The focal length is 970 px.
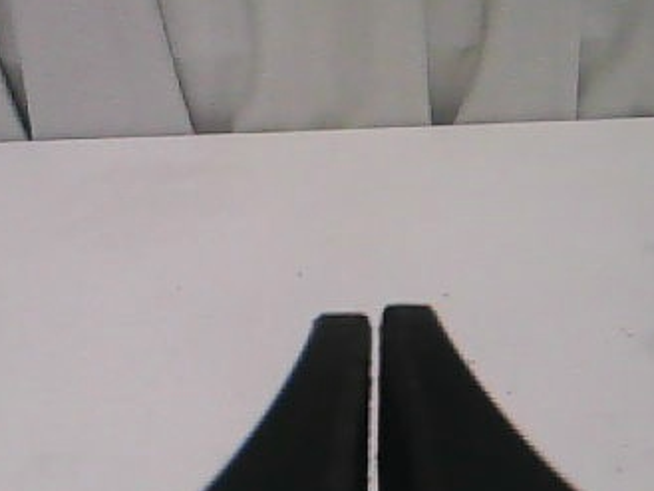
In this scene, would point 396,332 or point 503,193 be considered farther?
point 503,193

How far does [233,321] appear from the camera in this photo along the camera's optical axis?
537mm

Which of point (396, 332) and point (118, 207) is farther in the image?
point (118, 207)

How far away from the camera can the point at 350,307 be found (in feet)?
1.771

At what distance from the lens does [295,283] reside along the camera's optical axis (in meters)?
0.565

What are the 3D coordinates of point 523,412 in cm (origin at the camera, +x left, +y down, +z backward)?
(-9.1, 7.6, -45.2)

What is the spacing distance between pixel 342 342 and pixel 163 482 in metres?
0.337

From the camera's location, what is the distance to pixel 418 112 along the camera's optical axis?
0.675 m

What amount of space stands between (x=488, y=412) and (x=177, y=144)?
628 millimetres

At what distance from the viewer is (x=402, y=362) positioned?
108 mm

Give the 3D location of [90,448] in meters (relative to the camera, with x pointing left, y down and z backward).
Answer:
(0.104, 0.089, -0.454)

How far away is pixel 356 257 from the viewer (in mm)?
586

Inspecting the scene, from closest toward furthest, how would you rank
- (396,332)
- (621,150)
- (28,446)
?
(396,332)
(28,446)
(621,150)

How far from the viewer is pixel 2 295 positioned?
57.4cm

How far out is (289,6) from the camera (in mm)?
644

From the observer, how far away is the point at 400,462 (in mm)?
94

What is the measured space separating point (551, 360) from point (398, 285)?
0.346ft

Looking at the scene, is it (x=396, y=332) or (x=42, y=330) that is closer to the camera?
(x=396, y=332)

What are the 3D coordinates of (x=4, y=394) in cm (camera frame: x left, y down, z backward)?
(15.5, 7.1, -49.3)

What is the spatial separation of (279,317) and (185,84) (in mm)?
217

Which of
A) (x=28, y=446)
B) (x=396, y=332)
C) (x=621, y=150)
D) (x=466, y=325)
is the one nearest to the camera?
(x=396, y=332)

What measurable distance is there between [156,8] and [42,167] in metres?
0.143

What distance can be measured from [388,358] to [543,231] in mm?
500
